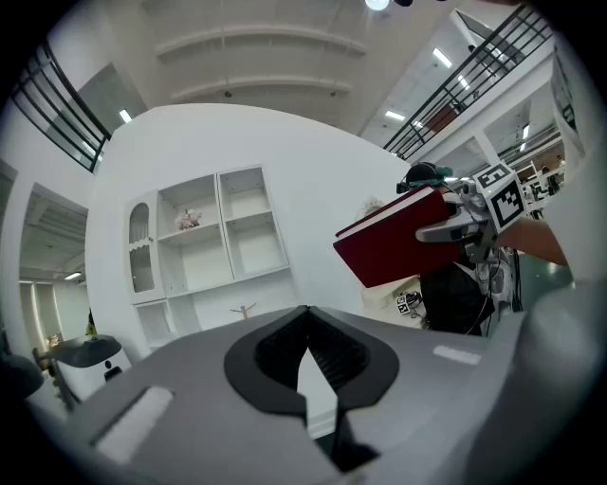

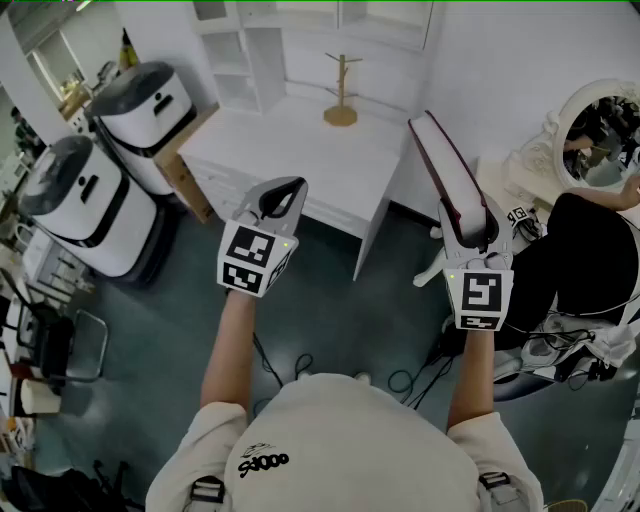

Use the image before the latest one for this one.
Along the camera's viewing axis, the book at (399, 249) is twenty-four centimetres out.
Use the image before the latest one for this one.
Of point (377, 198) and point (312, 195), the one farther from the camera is point (377, 198).
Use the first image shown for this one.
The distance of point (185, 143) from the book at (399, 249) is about one hundred sixty-five centimetres.
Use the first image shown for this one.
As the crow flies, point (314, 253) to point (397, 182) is one hundred thirty-two centimetres.
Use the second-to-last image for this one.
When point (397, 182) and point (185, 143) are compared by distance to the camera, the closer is point (185, 143).
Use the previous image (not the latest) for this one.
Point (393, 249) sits twenty-five centimetres from the camera.
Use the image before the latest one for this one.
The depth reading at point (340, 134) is one hundred thirty-three centimetres.
